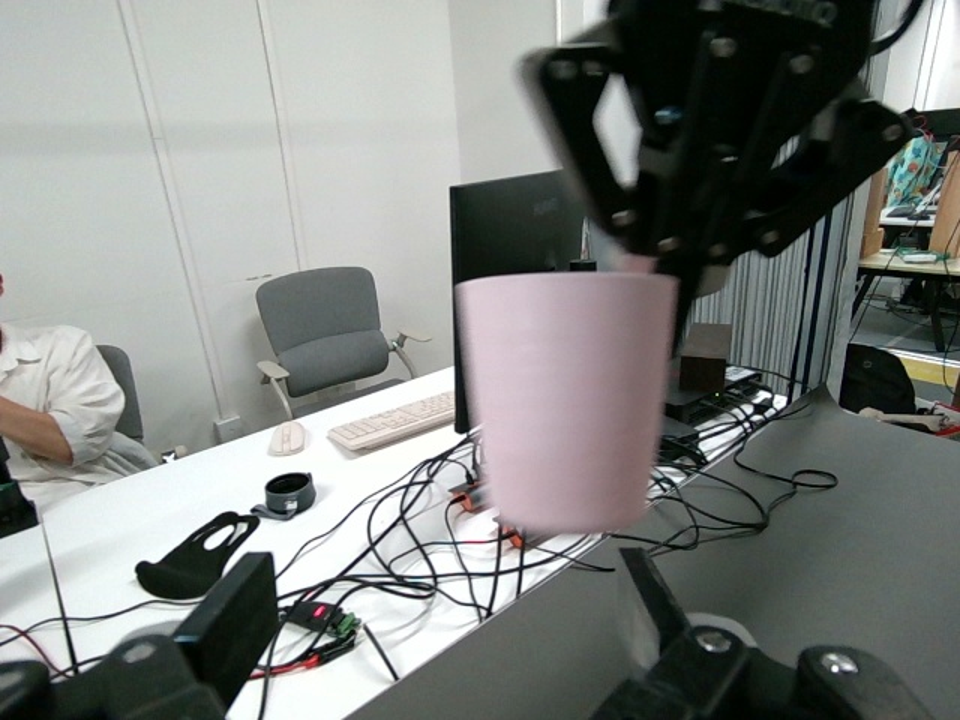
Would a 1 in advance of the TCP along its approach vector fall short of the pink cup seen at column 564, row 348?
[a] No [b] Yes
a
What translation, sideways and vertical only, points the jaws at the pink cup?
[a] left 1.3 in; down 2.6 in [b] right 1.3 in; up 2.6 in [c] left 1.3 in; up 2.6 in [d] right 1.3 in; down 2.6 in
b
